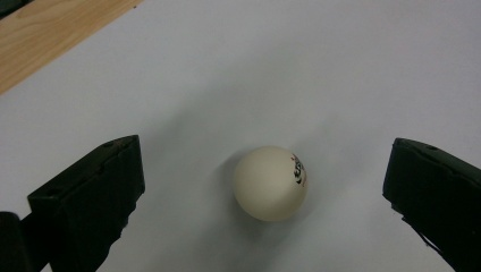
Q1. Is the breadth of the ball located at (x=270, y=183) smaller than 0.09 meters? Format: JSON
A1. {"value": true}

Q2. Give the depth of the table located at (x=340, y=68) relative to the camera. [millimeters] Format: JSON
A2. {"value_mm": 178}

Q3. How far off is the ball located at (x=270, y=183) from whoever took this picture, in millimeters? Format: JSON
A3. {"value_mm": 118}

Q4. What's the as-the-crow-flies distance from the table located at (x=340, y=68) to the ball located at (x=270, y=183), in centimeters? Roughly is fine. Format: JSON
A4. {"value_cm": 11}

